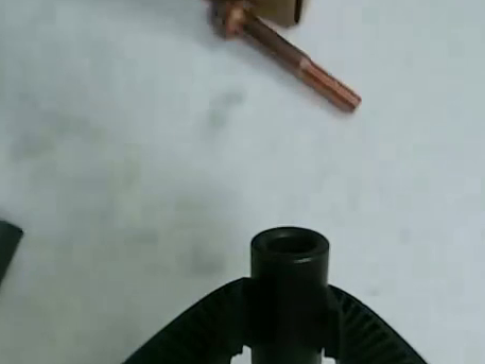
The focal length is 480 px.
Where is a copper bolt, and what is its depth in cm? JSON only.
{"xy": [236, 20], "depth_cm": 21.7}
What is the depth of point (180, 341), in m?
0.11
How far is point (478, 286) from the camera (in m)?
0.20
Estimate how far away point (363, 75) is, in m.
0.22
